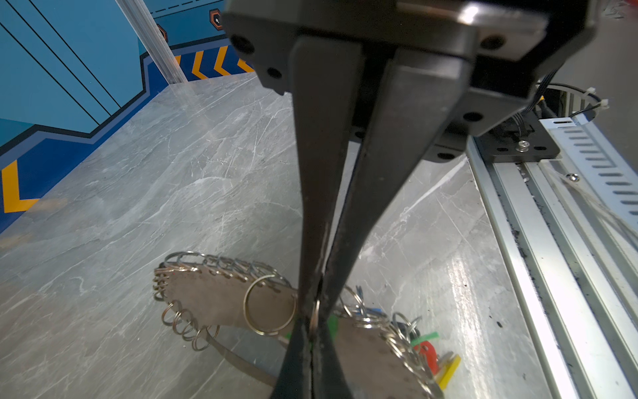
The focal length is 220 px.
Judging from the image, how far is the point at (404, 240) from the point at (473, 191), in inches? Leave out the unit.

3.8

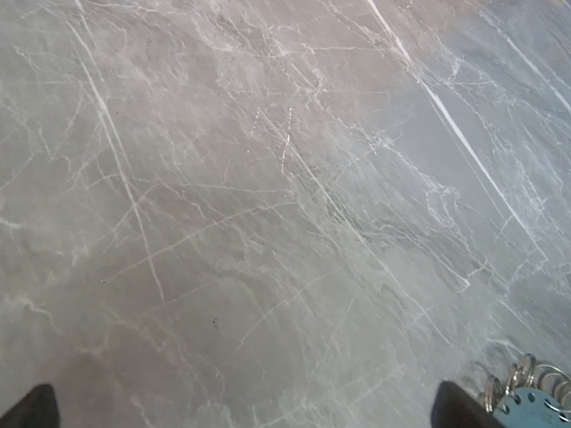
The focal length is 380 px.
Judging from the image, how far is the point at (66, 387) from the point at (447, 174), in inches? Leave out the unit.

9.1

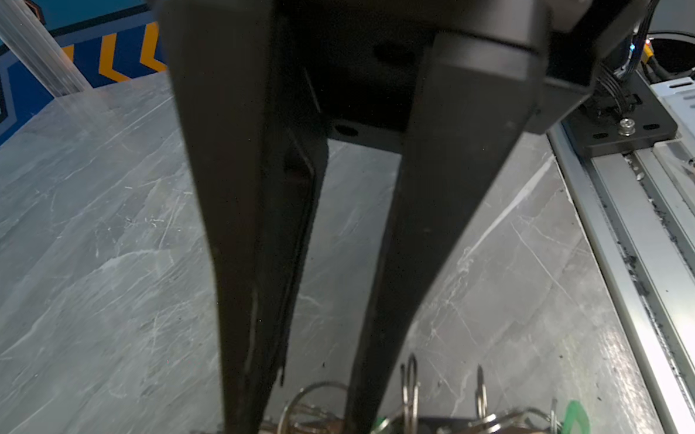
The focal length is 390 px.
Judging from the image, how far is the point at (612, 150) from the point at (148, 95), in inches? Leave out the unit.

23.1

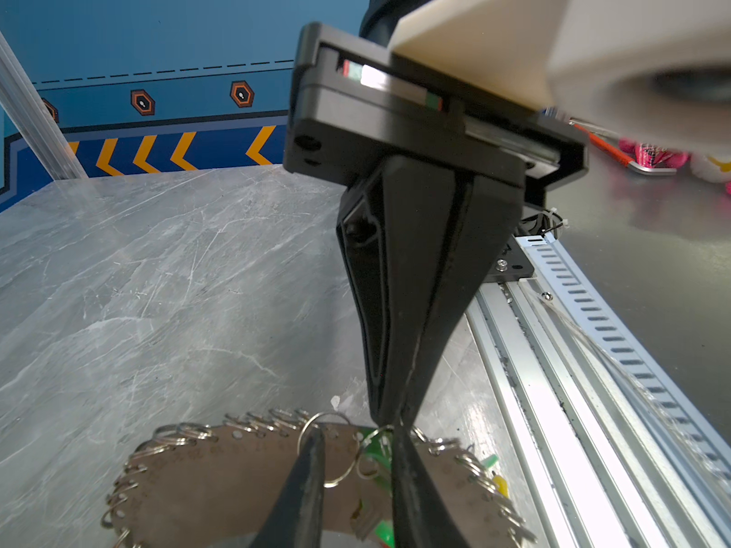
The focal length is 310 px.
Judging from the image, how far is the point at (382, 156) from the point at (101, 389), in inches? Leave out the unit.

12.0

